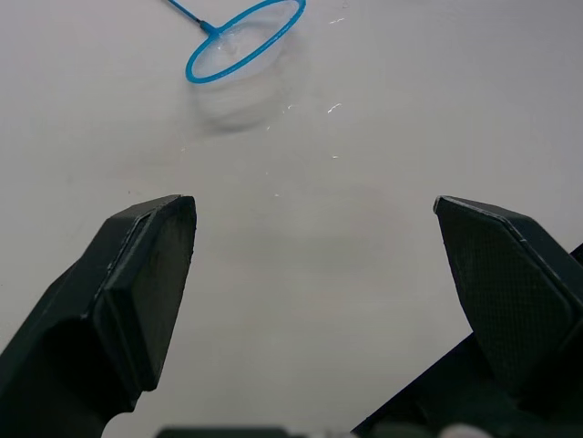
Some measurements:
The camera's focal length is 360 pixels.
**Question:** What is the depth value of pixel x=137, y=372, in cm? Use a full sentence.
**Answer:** In camera coordinates, pixel x=137, y=372 has a depth of 6.5 centimetres.

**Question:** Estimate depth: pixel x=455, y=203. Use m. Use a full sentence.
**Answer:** Measured from the camera, pixel x=455, y=203 is 0.084 metres away.

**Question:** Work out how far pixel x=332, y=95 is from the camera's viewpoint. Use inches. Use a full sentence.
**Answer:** Pixel x=332, y=95 sits 6.9 inches from the camera.

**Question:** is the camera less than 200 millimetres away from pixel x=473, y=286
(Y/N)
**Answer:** Y.

